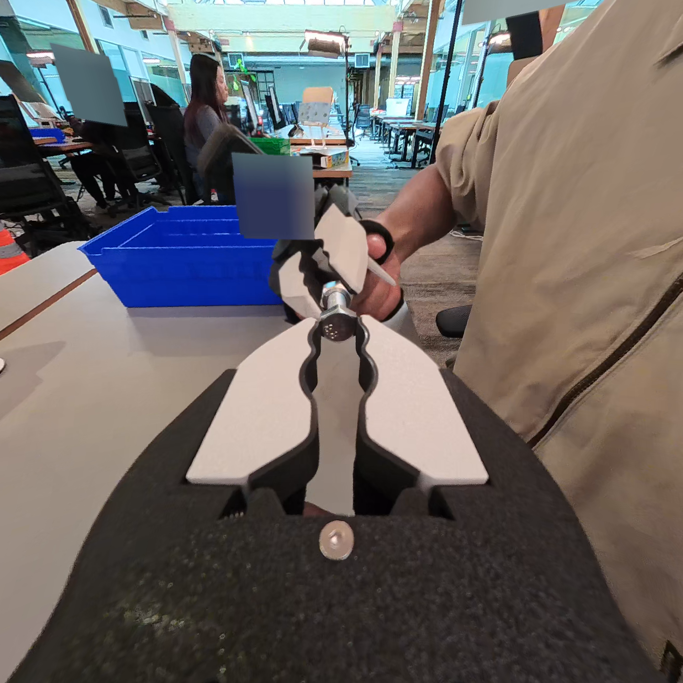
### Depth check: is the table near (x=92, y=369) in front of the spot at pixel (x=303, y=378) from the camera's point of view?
no

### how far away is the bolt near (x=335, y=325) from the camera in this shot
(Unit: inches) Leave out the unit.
5.2

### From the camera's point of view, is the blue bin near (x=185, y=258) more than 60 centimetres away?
no

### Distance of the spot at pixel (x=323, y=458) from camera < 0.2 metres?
no

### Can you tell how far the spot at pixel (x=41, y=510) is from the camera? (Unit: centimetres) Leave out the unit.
22.9

